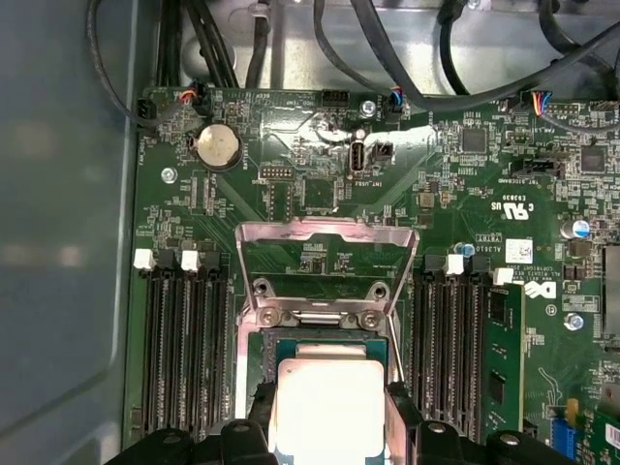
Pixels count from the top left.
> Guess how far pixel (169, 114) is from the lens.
around 17.0 cm
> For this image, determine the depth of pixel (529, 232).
around 18.3 cm
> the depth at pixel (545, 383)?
around 18.0 cm
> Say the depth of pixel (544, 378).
around 18.0 cm
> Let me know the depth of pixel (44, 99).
around 12.3 cm
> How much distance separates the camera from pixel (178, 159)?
around 18.4 cm
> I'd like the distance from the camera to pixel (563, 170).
around 18.2 cm
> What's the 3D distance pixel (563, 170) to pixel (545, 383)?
around 10.2 cm
